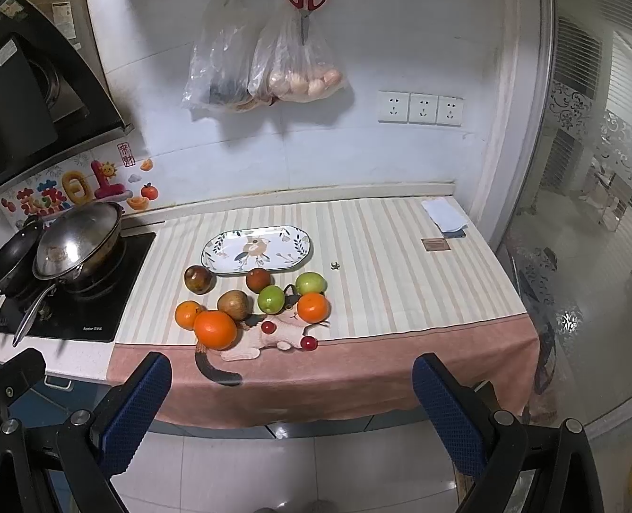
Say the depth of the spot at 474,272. Around 67.6 cm
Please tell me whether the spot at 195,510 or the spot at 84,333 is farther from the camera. The spot at 195,510
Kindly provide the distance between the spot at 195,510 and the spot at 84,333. Around 92.0 cm
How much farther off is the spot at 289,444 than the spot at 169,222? Around 17.6 cm
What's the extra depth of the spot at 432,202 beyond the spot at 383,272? Around 17.8 cm
